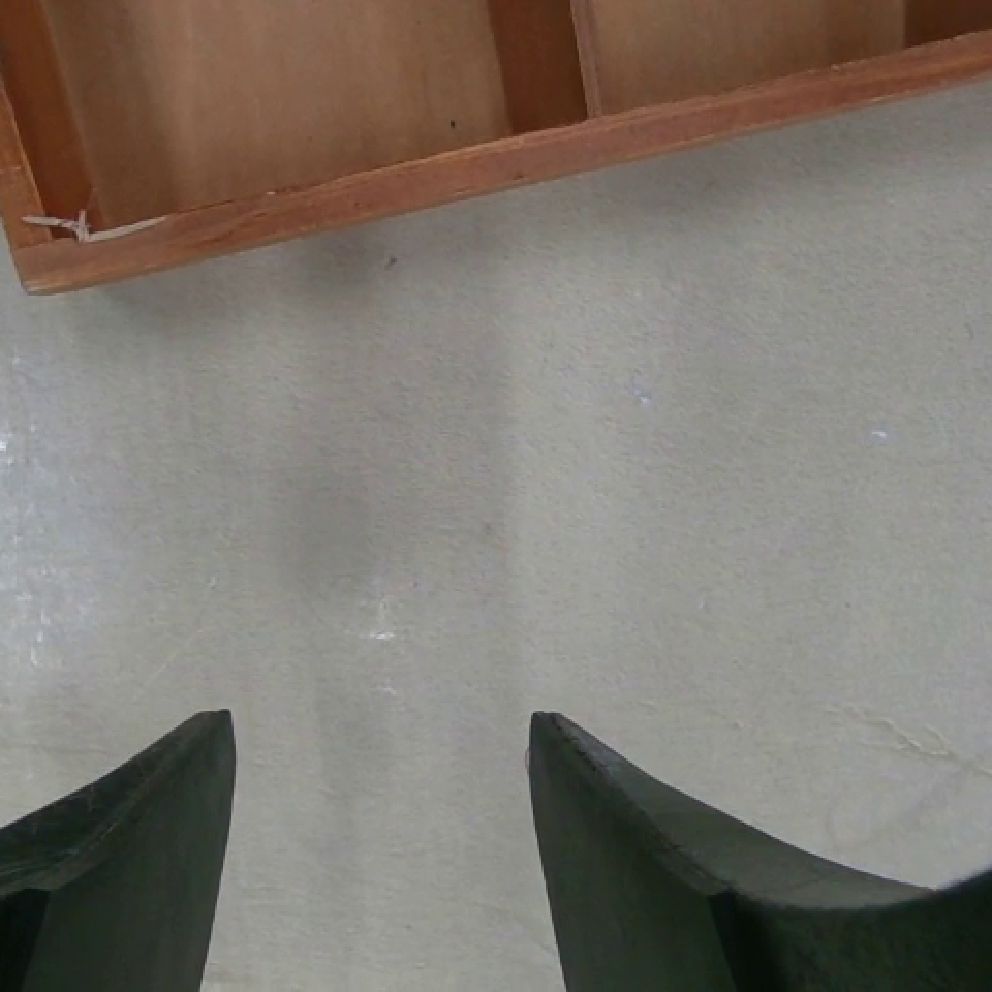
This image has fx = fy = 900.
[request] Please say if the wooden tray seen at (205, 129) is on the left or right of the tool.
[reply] Left.
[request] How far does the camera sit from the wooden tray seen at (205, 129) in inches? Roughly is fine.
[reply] Around 7 inches.
